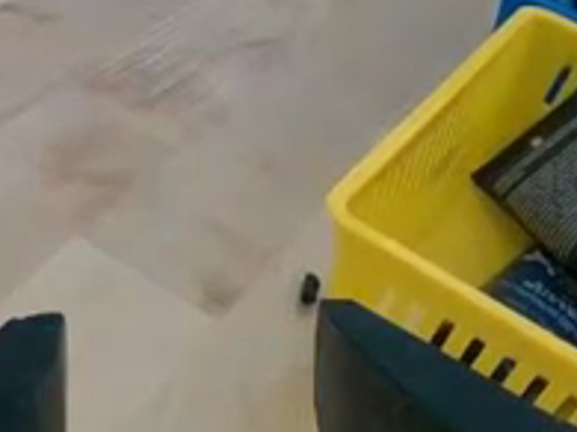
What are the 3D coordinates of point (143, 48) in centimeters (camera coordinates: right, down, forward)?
(-5.3, -6.1, 34.6)

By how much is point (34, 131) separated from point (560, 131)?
0.161 meters

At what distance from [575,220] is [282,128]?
0.319ft

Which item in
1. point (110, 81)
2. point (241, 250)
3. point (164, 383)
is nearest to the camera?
point (164, 383)

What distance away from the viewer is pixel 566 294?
0.270 meters

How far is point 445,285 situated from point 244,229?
9.4 cm

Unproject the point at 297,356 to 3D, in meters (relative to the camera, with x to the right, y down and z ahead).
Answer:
(0.001, 0.036, 0.256)

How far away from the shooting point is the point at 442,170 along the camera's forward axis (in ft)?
0.987

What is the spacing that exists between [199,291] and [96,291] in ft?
0.095

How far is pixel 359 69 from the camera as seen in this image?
1.243 feet

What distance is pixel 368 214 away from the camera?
0.235m

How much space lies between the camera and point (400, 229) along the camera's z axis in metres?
0.281

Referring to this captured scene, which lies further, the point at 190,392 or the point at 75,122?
the point at 75,122

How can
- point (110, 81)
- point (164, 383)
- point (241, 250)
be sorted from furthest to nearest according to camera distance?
1. point (110, 81)
2. point (241, 250)
3. point (164, 383)

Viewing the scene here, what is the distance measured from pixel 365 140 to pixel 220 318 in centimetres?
11.1

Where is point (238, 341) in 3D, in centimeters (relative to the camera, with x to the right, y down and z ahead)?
(-1.4, 3.2, 25.3)

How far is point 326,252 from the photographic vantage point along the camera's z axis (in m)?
0.291

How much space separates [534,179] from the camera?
1.014 feet

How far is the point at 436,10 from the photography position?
43.9 cm

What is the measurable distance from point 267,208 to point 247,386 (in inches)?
2.78

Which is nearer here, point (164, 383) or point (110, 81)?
point (164, 383)

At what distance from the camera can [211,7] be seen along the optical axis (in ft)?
1.258

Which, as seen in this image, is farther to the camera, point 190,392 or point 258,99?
point 258,99
